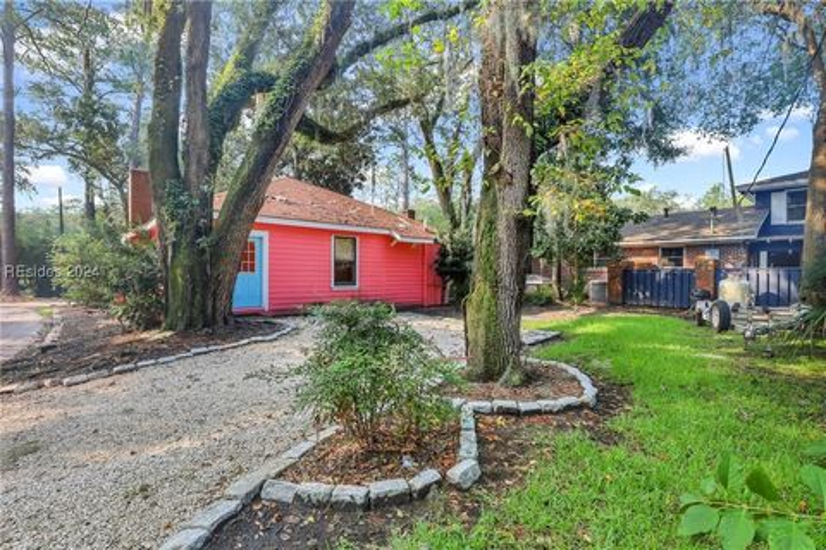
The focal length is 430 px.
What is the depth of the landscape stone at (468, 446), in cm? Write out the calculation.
Endpoints: (468, 430), (468, 459)
Real span ≈ 18.2 cm
Span in the image = 459 − 430 = 29 px
Distance = focal length × real span / span in the image = 430 × 18.2 / 29 = 269.9 cm
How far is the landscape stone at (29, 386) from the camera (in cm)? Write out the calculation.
Endpoints: (16, 390), (44, 383)
Real span ≈ 32.0 cm
Span in the image = √((44 − 16)² + (390 − 383)²) = 29 px
Distance = focal length × real span / span in the image = 430 × 32.0 / 29 = 474.5 cm
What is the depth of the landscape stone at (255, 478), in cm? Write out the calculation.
Endpoints: (223, 497), (295, 459)
Real span ≈ 46.5 cm
Span in the image = √((295 − 223)² + (497 − 459)²) = 81 px
Distance = focal length × real span / span in the image = 430 × 46.5 / 81 = 246.9 cm
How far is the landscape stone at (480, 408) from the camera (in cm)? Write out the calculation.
Endpoints: (468, 405), (492, 405)
Real span ≈ 19.2 cm
Span in the image = 492 − 468 = 24 px
Distance = focal length × real span / span in the image = 430 × 19.2 / 24 = 344.0 cm
